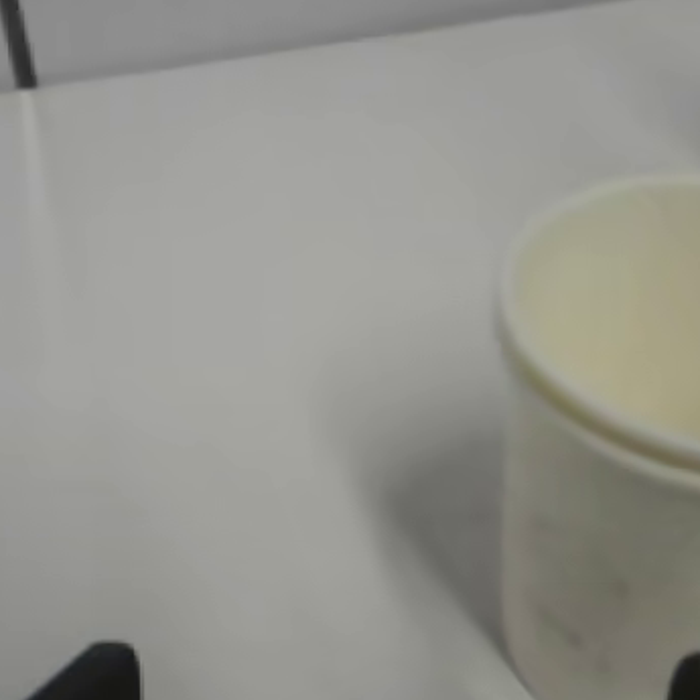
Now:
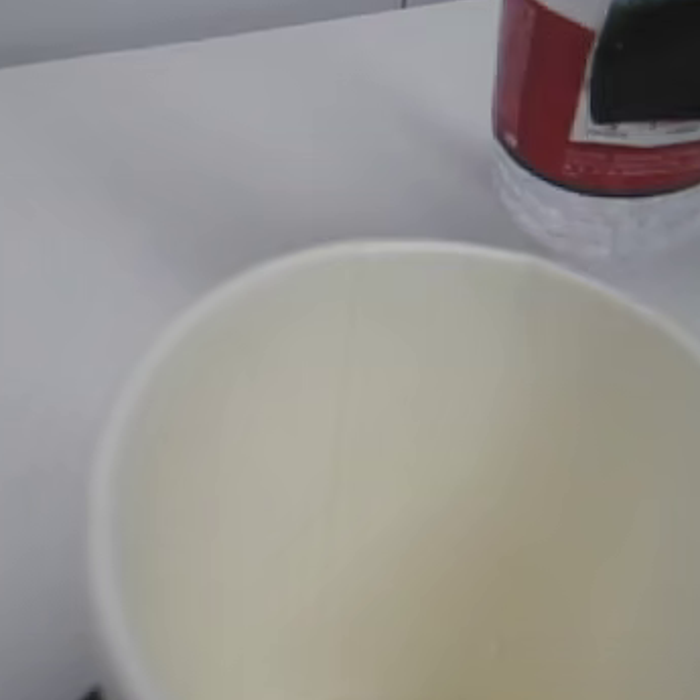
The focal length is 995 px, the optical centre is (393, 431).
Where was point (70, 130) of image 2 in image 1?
[504, 73]
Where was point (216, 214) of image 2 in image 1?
[624, 137]
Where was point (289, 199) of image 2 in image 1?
[689, 128]
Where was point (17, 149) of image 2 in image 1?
[463, 86]
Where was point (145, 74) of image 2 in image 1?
[566, 28]
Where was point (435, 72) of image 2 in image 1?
out of view
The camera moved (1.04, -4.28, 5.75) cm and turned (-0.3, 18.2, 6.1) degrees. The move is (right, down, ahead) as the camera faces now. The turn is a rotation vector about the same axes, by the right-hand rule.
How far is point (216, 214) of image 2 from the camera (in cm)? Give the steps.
Same point in image 1: (624, 137)
Lens distortion: small
Without the rotation = (624, 137) rotated by (0.3, -18.2, -6.1) degrees = (272, 131)
Disparity in y = 131 - 214 = -83 px
Pixels from centre = 131 - 431 = -300 px
Depth = (focal length × move down - pixels from centre × move ahead) / disparity = (995 × (-4.28) - (-300) × 5.75) / (-83) = (-4258.6 - (-1725)) / (-83) = -2533.6 / (-83) = 30.5 cm
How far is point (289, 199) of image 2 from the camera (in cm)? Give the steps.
Same point in image 1: (689, 128)
Lens distortion: small
Without the rotation = (689, 128) rotated by (0.3, -18.2, -6.1) degrees = (333, 121)
Disparity in y = 121 - 199 = -78 px
Pixels from centre = 121 - 431 = -310 px
Depth = (focal length × move down - pixels from centre × move ahead) / disparity = (995 × (-4.28) - (-310) × 5.75) / (-78) = (-4258.6 - (-1782.5)) / (-78) = -2476.1 / (-78) = 31.7 cm
